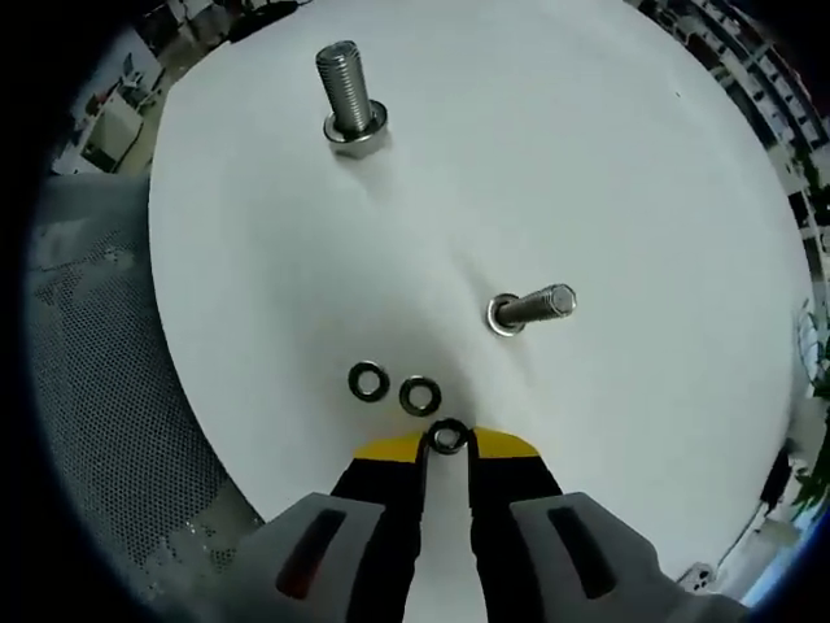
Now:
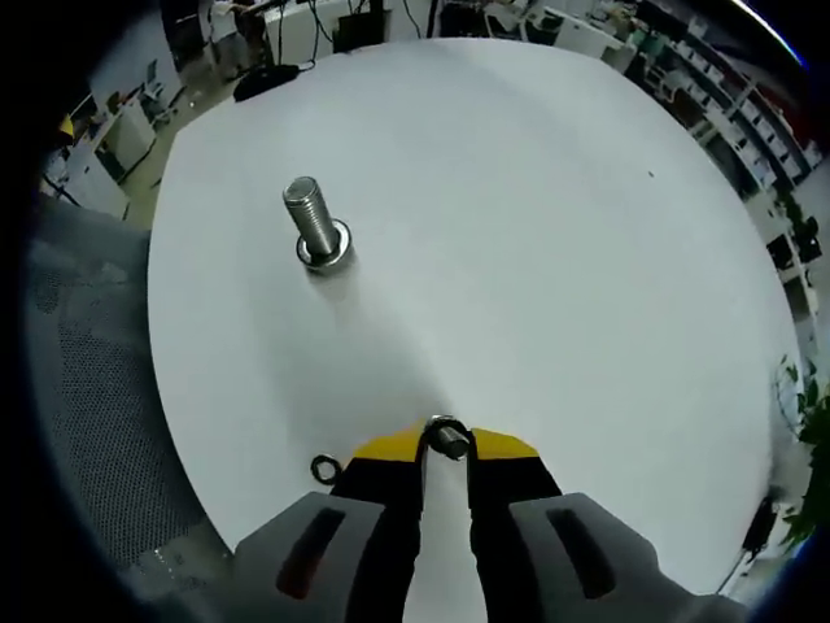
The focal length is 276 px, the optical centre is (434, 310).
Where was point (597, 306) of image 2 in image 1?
[642, 198]
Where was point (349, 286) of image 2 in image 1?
[385, 164]
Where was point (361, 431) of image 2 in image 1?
[410, 323]
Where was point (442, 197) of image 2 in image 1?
[475, 87]
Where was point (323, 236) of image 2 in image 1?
[357, 109]
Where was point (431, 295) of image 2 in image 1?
[478, 169]
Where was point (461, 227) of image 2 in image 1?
[499, 111]
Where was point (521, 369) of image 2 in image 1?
[582, 248]
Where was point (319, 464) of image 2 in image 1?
[359, 373]
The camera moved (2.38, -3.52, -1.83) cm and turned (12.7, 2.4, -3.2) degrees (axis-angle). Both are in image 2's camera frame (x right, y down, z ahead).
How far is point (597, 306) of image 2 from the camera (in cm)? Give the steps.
In image 1: (642, 198)
Lens distortion: too large to triangulate
Depth by eye ≈ 17.9 cm
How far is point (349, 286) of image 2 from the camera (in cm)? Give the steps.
In image 1: (385, 164)
Lens distortion: too large to triangulate
Depth by eye ≈ 16.6 cm
